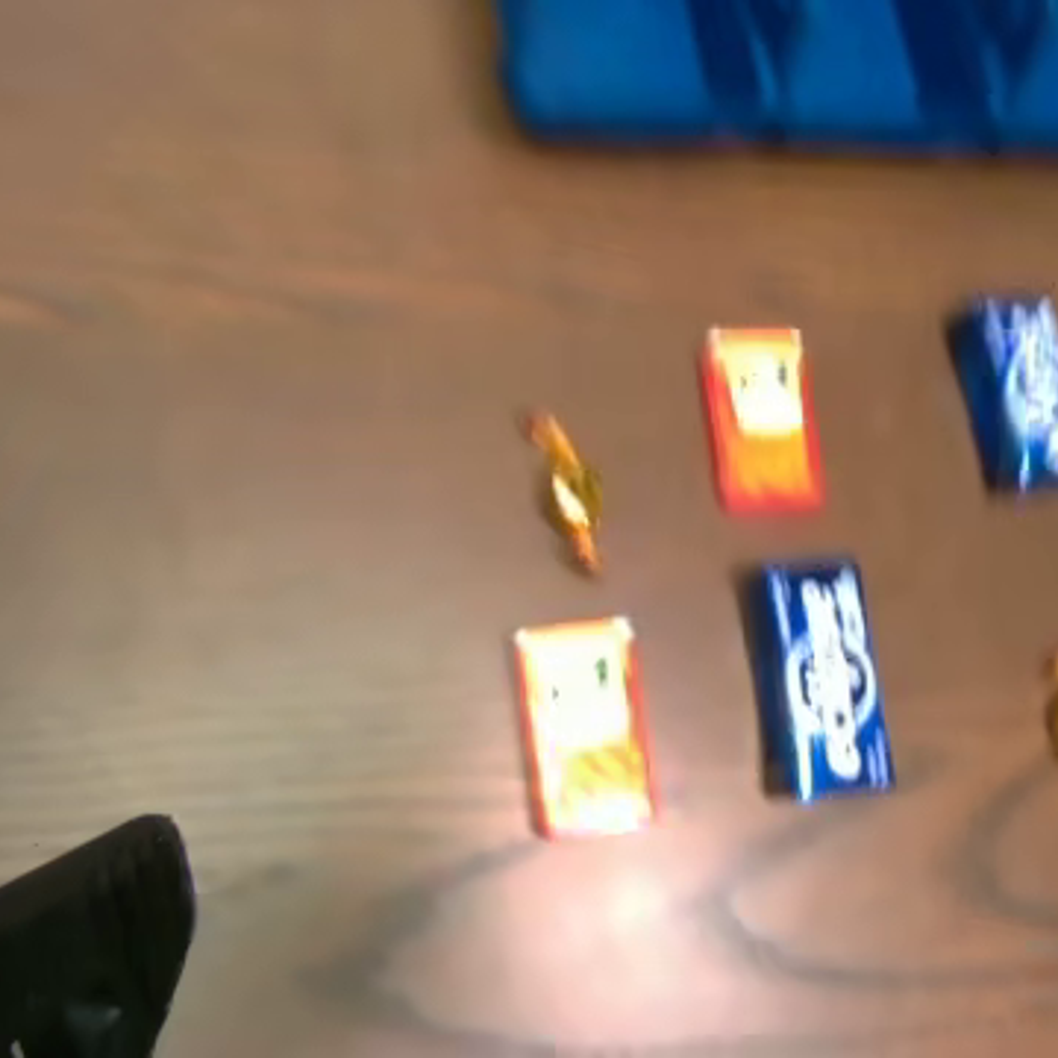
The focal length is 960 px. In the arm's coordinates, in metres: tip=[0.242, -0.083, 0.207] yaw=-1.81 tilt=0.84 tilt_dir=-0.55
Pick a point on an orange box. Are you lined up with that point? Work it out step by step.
Orange box: at (762, 427)
Spot straight below the gripper: (442, 853)
Offset right in the picture: about 0.104 m
Offset up in the picture: about 0.156 m
Picture right, in the arm's axes = (cos(yaw), sin(yaw)) = (cos(-1.81), sin(-1.81)) = (-0.237, -0.972)
Picture up, in the arm's axes = (-sin(yaw), cos(yaw)) = (0.972, -0.237)
Move = offset right * picture right + offset up * picture up = 0.104 * (-0.237, -0.972) + 0.156 * (0.972, -0.237) = (0.127, -0.138) m
Target = tip + move = (0.242, -0.083) + (0.127, -0.138) = (0.369, -0.221) m
Distance to move = sqrt(0.127^2 + (-0.138)^2) = 0.188 m
Lined up (within 0.02 m)? 0.188 >= 0.02, so no
